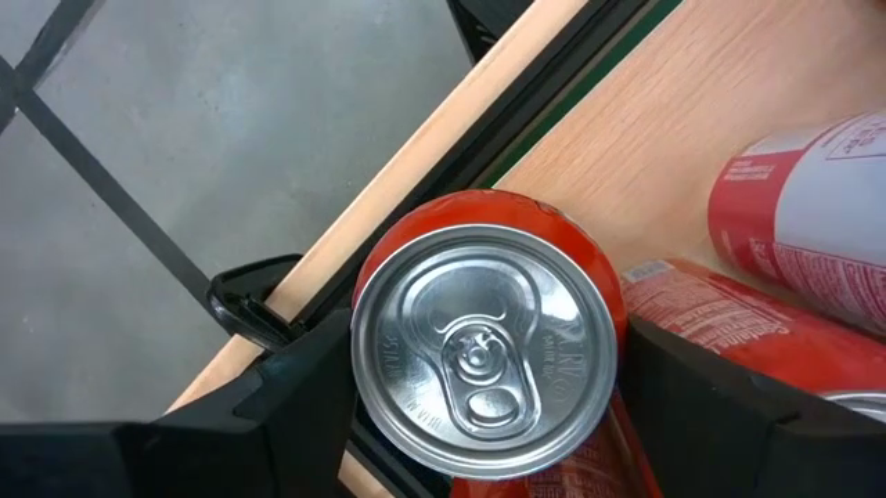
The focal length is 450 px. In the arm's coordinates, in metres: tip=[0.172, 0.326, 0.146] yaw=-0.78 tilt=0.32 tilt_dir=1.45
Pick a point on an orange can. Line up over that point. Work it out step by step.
Orange can: pixel (483, 345)
Going straight down, the gripper lands at: (488, 331)
Offset right in the image ≈ 0.001 m
Offset up in the image ≈ 0.003 m
Image right, in the arm's axes = (cos(yaw), sin(yaw)) = (cos(-0.78), sin(-0.78)) = (0.711, -0.703)
Image up, in the arm's axes = (-sin(yaw), cos(yaw)) = (0.703, 0.711)
Move = offset right × image right + offset up × image up = 0.001 × (0.711, -0.703) + 0.003 × (0.703, 0.711) = (0.003, 0.001) m
New position = tip + move = (0.172, 0.326) + (0.003, 0.001) = (0.175, 0.327) m
Distance to move = √(0.003² + 0.001²) = 0.003 m
Lined up before the move (within 0.02 m)? 0.003 < 0.02, so yes
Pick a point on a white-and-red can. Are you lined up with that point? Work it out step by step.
White-and-red can: pixel (802, 208)
Going straight down, the gripper lands at: (488, 331)
Offset right in the image ≈ 0.085 m
Offset up in the image ≈ 0.029 m
Image right, in the arm's axes = (cos(yaw), sin(yaw)) = (cos(-0.78), sin(-0.78)) = (0.711, -0.703)
Image up, in the arm's axes = (-sin(yaw), cos(yaw)) = (0.703, 0.711)
Move = offset right × image right + offset up × image up = 0.085 × (0.711, -0.703) + 0.029 × (0.703, 0.711) = (0.081, -0.039) m
New position = tip + move = (0.172, 0.326) + (0.081, -0.039) = (0.253, 0.287) m
Distance to move = √(0.081² + (-0.039)²) = 0.090 m
Lined up (within 0.02 m)? 0.090 ≥ 0.02, so no
